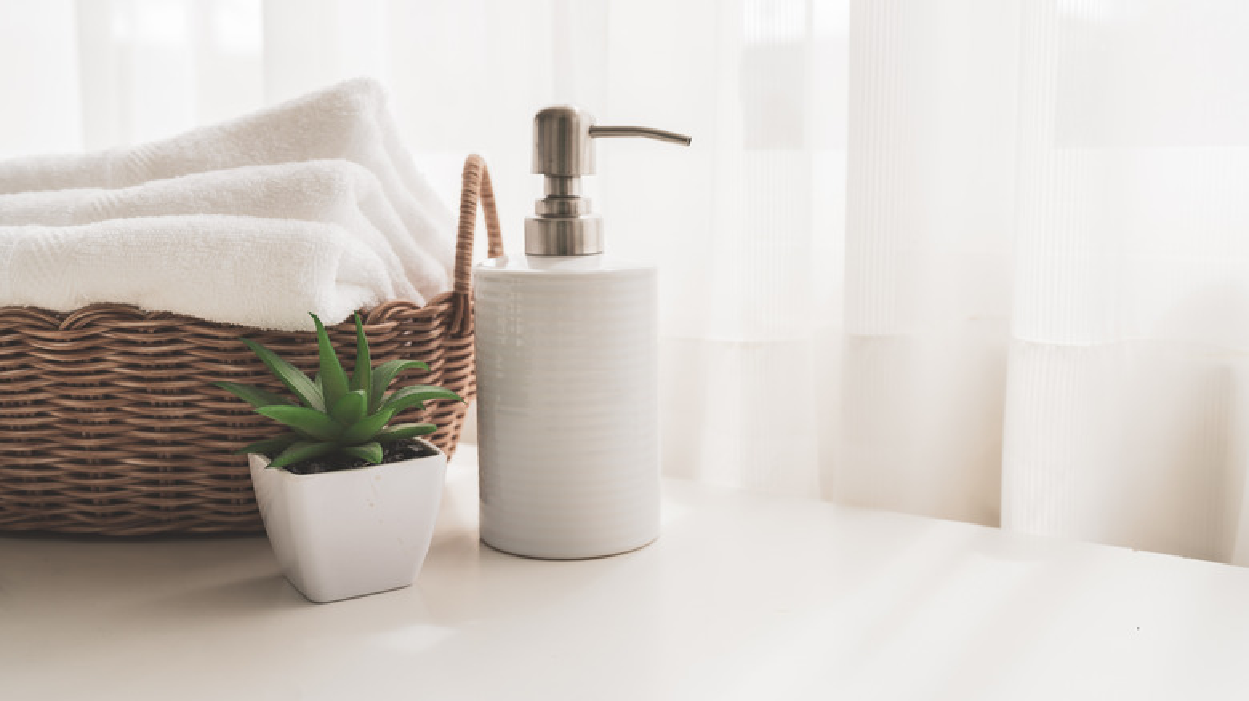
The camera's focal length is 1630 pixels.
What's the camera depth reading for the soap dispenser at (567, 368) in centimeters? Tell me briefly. It's 63.3cm away.
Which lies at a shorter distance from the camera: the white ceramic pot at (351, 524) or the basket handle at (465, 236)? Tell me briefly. The white ceramic pot is closer to the camera.
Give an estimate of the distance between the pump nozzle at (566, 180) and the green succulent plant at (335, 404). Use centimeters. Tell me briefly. It's about 12.6cm.
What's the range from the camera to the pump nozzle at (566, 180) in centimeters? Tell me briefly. The depth is 64.1cm.
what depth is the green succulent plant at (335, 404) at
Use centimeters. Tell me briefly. It's 60.6cm away.
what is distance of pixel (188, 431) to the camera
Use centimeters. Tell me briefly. Somewhere near 65.2cm.
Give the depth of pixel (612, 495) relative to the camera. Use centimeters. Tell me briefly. That's 64.6cm.
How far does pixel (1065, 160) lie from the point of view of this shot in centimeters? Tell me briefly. Depth: 68.0cm.
